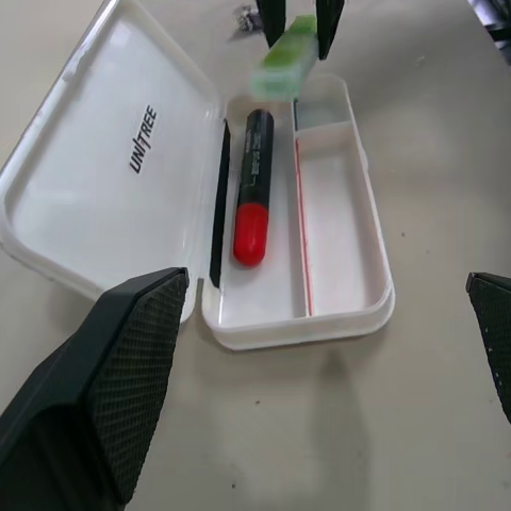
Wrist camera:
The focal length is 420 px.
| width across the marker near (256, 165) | 0.016 metres |
